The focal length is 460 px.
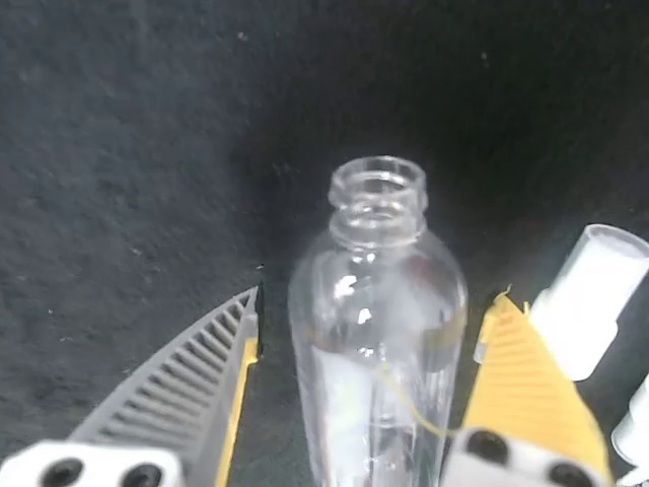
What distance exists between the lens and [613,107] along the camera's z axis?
11.2cm

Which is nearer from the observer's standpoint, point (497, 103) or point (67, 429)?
point (497, 103)

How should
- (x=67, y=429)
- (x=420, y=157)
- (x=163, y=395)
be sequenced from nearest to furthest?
(x=163, y=395) → (x=420, y=157) → (x=67, y=429)

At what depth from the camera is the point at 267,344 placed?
150 millimetres

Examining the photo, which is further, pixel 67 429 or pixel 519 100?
pixel 67 429

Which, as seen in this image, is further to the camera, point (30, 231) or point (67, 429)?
point (67, 429)

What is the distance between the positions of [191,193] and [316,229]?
34 mm

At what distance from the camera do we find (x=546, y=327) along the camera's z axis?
0.133m

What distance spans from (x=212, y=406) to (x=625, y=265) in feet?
0.336

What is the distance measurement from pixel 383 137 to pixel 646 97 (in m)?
0.064

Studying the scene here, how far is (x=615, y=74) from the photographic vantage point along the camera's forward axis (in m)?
0.108

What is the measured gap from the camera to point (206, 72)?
10.2cm

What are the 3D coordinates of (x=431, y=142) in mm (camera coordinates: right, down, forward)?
(29, -24, 115)

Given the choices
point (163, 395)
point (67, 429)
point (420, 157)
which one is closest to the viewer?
point (163, 395)

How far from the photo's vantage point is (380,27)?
99mm

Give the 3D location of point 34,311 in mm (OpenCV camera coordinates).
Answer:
(-81, 22, 135)

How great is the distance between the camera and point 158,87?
0.103m

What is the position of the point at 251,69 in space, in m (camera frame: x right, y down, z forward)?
(-0.013, -0.037, 0.102)

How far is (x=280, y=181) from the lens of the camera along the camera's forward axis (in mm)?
118

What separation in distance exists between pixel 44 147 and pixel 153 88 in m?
0.031

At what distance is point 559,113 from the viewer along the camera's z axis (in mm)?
112
